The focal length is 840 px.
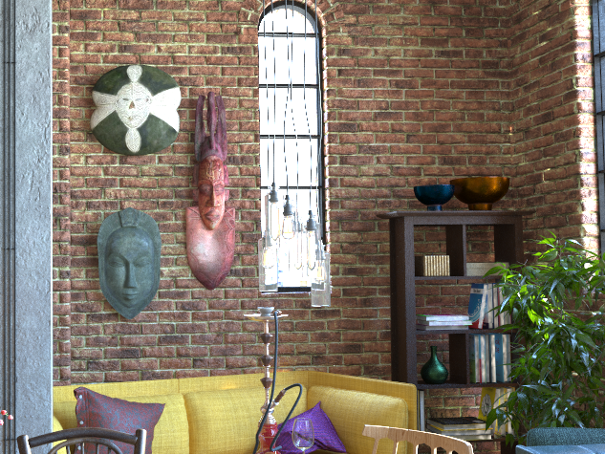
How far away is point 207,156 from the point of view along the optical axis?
4.78 m

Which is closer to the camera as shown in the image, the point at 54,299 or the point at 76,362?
the point at 54,299

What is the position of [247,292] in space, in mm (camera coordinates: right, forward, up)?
(-322, 4932, -385)

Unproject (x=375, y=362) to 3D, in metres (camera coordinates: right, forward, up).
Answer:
(0.42, 5.12, -0.80)

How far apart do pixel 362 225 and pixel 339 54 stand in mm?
1036

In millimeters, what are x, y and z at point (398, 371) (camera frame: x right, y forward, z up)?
(543, 5027, -834)

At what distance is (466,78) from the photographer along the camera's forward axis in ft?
17.6

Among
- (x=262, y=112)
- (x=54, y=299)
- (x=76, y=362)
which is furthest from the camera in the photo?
(x=262, y=112)

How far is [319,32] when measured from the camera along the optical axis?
522 cm

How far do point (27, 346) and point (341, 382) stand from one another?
83.5 inches

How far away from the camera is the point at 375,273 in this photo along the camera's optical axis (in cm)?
514

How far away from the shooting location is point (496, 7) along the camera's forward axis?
5.44m

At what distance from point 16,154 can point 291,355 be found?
234 centimetres

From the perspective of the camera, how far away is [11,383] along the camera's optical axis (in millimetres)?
3130

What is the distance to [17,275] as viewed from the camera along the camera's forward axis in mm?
3156

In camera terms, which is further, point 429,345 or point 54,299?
point 429,345

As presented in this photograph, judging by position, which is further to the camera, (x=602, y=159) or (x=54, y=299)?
(x=602, y=159)

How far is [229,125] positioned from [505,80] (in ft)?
5.72

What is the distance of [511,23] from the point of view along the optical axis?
5.40 meters

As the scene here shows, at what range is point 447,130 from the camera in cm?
531

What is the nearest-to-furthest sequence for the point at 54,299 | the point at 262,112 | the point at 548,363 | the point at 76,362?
the point at 548,363
the point at 54,299
the point at 76,362
the point at 262,112

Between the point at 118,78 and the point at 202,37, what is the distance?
590 mm

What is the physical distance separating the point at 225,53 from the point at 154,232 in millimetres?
1152
